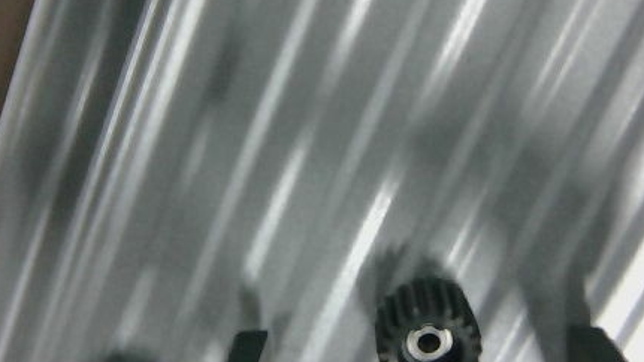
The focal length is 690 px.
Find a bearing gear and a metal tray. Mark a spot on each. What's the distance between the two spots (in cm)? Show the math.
Bearing gear: at (428, 331), depth ≈ 14.5 cm
Metal tray: at (487, 17), depth ≈ 13.6 cm
Offset in the image plane ≈ 6.5 cm
Depth offset = 14.5 - 13.6 = 0.9 cm
Distance = √(offset in the image plane² + depth offset²) = √(6.5² + 0.9²) = 6.6 cm
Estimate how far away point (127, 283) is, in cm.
15.3
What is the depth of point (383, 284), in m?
0.151
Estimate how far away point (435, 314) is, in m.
0.141
